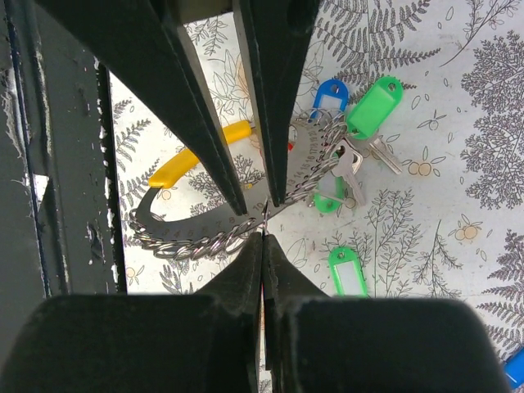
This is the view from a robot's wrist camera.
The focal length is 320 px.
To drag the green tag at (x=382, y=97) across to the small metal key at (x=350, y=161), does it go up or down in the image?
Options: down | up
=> down
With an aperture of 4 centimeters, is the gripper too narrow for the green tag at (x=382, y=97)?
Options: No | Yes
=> No
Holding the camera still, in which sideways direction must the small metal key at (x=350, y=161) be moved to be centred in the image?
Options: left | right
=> left
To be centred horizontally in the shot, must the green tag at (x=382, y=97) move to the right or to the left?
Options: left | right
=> left
